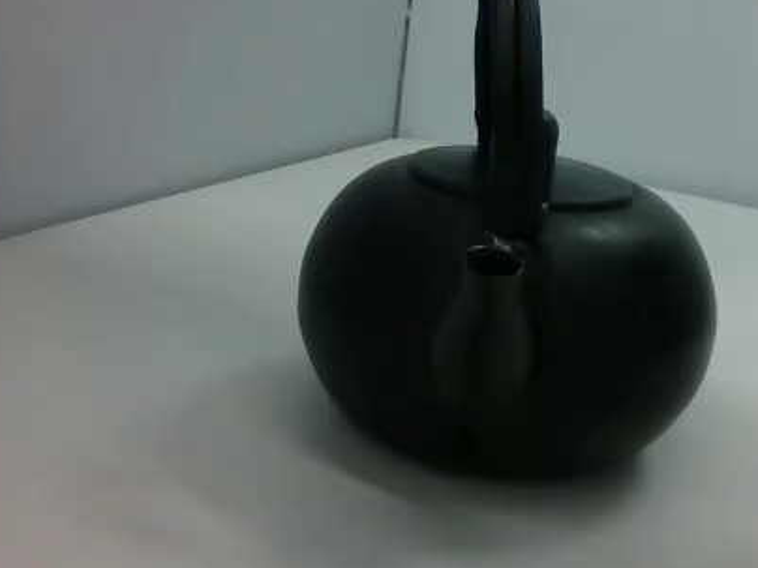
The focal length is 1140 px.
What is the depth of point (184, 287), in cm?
49.1
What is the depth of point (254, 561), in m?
0.297
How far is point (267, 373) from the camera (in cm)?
41.3
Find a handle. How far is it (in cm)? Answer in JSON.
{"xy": [515, 134], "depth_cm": 32.6}
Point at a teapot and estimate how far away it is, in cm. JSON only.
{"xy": [507, 306], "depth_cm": 27.2}
